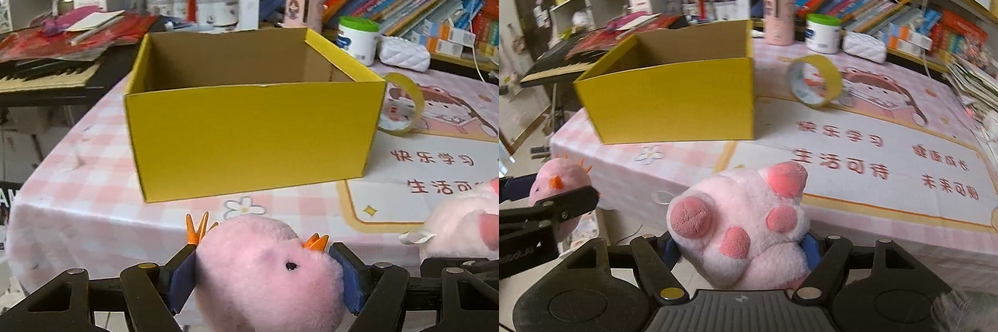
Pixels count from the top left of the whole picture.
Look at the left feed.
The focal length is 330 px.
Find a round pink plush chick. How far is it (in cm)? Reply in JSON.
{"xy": [267, 284], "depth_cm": 11.3}
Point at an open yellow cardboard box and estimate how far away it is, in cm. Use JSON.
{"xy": [252, 126], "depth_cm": 28.3}
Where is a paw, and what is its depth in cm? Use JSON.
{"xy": [482, 224], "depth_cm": 15.0}
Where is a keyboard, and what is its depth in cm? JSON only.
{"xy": [2, 78], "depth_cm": 54.9}
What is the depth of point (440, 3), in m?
0.720
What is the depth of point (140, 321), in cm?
6.8
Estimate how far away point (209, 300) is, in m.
0.121
